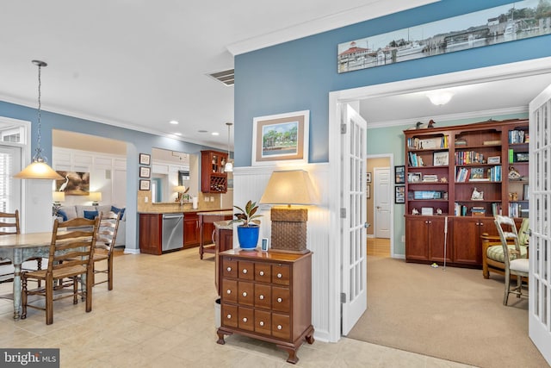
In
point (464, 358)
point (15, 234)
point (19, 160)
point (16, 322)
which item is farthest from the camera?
point (19, 160)

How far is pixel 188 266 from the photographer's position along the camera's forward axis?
5461mm

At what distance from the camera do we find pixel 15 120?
4.73 meters

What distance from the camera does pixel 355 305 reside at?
3.00m

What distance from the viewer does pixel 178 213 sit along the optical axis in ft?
22.8

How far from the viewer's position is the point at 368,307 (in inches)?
135

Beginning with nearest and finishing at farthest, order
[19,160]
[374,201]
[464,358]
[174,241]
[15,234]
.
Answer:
[464,358] → [15,234] → [19,160] → [174,241] → [374,201]

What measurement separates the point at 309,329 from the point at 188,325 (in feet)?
3.81

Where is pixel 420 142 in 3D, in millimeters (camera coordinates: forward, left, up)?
(5789, -2606, 742)

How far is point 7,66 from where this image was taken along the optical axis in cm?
358

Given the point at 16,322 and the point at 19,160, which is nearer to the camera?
the point at 16,322

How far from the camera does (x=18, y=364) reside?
2.33m

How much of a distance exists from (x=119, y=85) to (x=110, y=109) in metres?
1.31

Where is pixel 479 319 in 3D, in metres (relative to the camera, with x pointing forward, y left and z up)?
(3.14, -1.99, -1.32)

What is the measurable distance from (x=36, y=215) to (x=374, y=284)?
5092mm

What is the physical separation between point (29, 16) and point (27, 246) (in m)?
2.01

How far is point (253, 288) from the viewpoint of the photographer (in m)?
2.44

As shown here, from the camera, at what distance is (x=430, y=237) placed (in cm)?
552

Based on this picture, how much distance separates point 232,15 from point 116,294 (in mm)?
3384

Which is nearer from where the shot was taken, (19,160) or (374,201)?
(19,160)

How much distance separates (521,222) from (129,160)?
7184 millimetres

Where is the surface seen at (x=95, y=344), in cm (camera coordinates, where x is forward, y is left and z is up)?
(260, 146, -129)

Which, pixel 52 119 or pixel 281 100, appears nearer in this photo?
pixel 281 100
